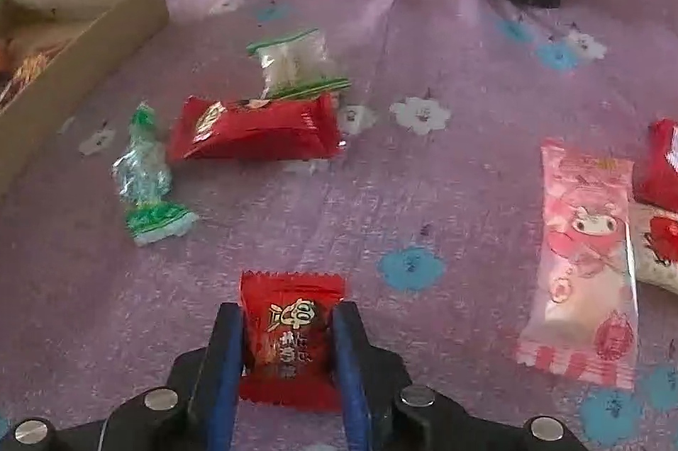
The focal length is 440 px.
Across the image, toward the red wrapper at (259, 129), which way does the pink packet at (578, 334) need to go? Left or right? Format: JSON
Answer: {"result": "left"}
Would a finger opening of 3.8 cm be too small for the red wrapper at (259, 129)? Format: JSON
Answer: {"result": false}
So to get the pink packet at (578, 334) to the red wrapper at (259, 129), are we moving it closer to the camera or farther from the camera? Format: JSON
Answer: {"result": "farther"}
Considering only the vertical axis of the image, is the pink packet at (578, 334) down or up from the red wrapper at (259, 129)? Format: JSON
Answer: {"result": "down"}
